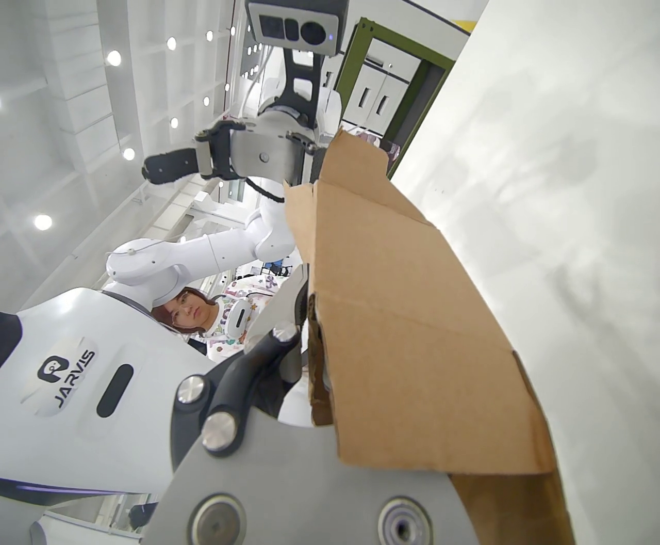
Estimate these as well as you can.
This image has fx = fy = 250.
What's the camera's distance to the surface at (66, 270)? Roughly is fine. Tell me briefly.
Depth: 3604 mm.

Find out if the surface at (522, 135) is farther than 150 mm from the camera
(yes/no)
Yes.

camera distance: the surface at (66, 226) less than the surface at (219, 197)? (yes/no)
Yes.

